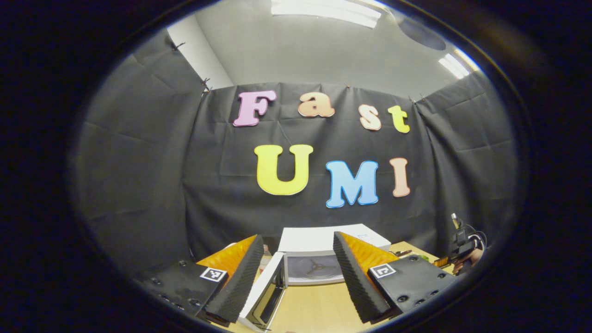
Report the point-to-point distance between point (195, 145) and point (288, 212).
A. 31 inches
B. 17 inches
A.
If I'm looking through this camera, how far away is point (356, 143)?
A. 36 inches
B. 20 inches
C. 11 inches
A.
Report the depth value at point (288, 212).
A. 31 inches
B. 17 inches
A.
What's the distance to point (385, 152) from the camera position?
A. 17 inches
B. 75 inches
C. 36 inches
C.
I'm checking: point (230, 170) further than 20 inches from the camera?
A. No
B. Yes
B.
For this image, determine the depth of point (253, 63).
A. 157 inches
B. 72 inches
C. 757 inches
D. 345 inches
B.
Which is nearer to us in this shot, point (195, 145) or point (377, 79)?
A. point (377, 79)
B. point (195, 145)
B.
